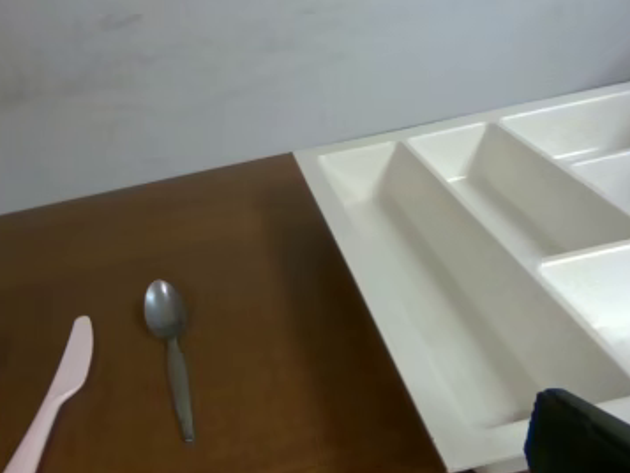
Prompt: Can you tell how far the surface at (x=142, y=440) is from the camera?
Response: about 312 millimetres

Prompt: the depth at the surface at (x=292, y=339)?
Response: about 369 millimetres

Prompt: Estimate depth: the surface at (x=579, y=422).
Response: about 86 millimetres

